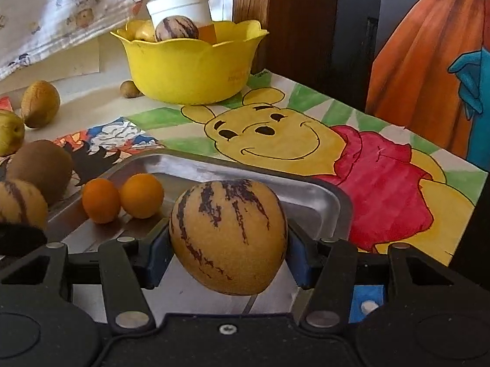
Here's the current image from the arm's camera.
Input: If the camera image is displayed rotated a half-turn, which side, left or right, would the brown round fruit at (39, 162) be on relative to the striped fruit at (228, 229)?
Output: right
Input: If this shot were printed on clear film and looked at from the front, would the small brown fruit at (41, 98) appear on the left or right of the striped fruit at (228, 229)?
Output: left
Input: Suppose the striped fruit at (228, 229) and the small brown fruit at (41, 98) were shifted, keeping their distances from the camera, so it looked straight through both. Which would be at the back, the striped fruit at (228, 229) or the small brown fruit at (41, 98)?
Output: the small brown fruit
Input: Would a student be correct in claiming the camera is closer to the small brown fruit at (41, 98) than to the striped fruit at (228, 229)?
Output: no
